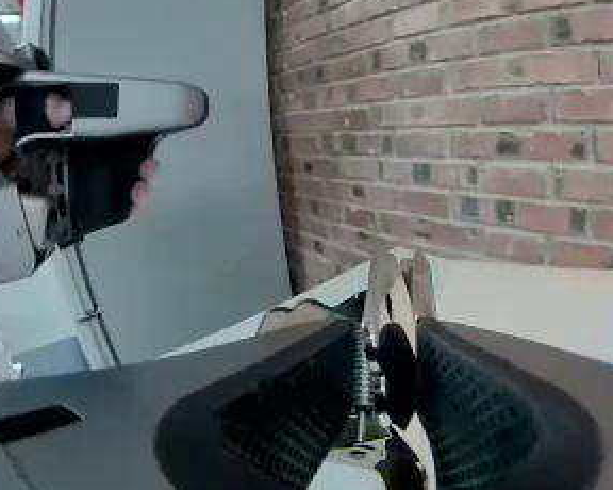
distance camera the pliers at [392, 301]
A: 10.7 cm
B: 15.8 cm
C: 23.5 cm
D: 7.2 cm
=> A
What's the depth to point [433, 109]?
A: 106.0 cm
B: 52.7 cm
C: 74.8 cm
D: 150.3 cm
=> B
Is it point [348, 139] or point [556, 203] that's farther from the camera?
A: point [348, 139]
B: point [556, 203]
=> A
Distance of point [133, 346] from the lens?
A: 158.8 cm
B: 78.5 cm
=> B
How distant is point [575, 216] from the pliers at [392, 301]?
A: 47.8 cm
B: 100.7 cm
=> A
